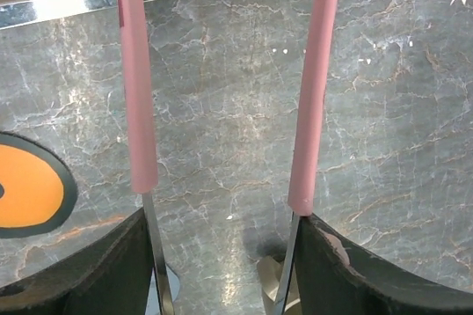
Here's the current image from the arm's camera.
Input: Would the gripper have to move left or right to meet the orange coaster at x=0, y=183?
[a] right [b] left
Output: b
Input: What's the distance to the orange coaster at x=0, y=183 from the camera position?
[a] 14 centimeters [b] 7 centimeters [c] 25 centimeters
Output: c
